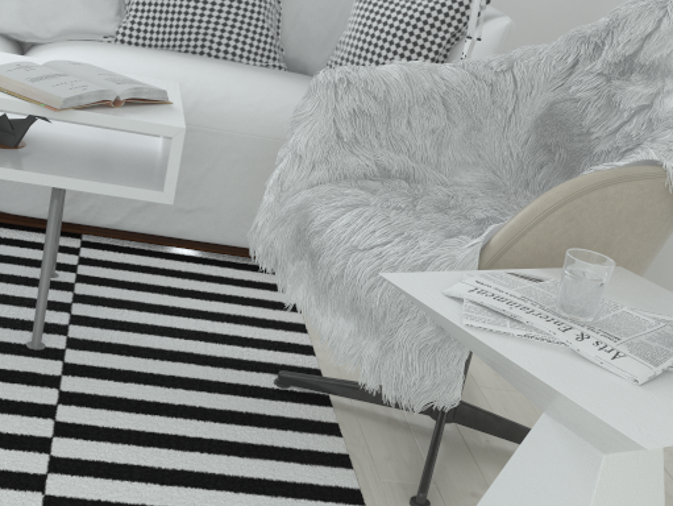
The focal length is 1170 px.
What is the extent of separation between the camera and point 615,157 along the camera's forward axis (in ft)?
7.76

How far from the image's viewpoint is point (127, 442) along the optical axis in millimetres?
2108

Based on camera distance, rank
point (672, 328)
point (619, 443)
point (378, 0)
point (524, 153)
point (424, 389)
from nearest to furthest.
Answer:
point (619, 443), point (672, 328), point (424, 389), point (524, 153), point (378, 0)

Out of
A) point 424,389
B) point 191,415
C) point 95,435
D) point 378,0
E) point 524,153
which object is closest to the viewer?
point 424,389

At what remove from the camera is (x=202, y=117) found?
9.89 feet

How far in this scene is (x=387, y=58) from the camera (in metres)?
3.22

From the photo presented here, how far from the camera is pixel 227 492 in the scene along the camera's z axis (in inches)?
79.4

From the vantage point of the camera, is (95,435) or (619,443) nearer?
(619,443)

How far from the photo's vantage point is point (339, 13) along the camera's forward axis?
3492mm

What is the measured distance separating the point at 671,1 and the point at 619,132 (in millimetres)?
292

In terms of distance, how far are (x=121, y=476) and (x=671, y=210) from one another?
107cm

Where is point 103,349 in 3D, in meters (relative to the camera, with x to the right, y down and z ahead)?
(-0.49, 0.21, 2.46)

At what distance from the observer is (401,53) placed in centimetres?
321

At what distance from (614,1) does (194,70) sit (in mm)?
1633

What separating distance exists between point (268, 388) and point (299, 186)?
45cm

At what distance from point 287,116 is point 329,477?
123cm

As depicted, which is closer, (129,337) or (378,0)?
(129,337)

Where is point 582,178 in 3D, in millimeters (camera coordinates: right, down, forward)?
(397, -120, 1899)

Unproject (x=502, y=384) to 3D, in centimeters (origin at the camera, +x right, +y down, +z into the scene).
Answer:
(39, 31, 275)

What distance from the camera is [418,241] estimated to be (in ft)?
6.64

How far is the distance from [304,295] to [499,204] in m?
0.42

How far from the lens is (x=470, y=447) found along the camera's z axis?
2391 mm
